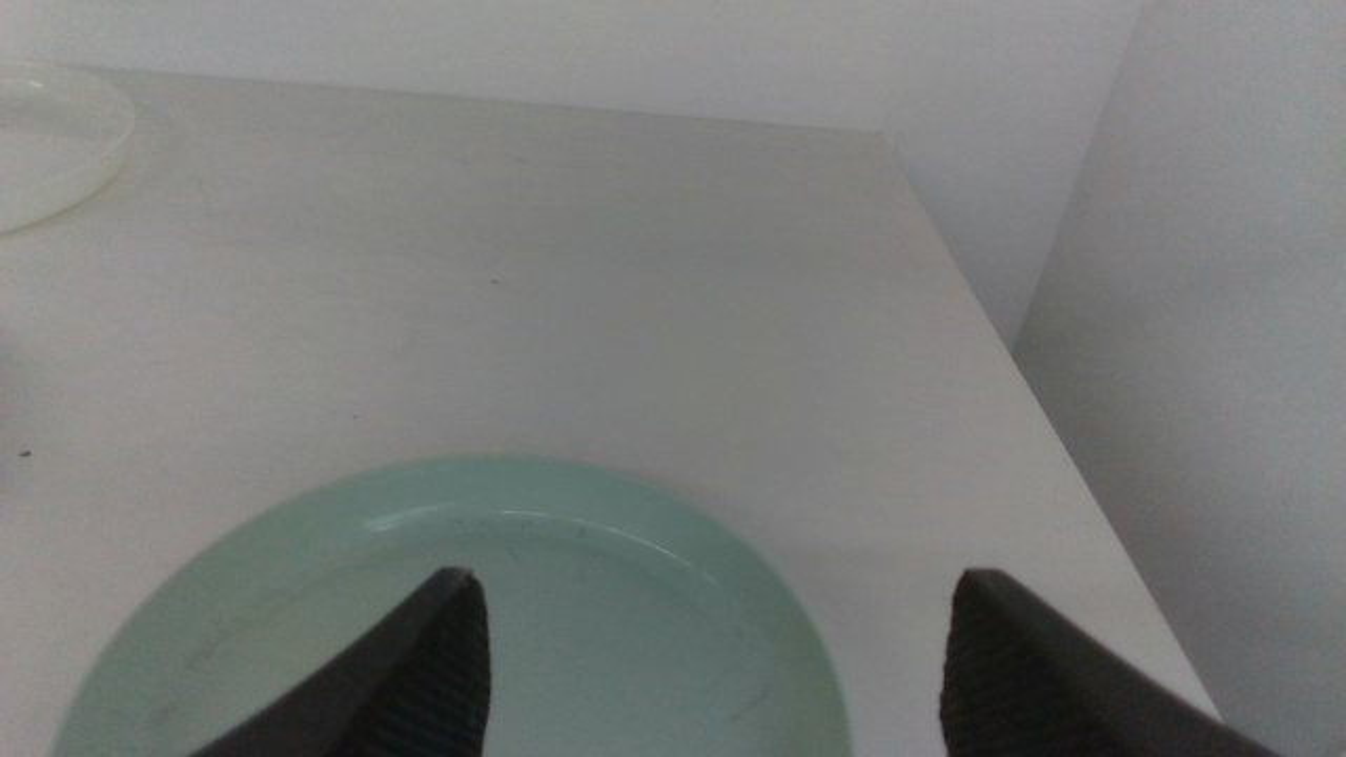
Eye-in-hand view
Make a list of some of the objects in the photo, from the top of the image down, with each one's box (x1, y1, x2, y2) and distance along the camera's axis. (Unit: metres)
- clear plastic lid: [0, 61, 135, 233], 0.497 m
- light green plate: [55, 456, 850, 757], 0.273 m

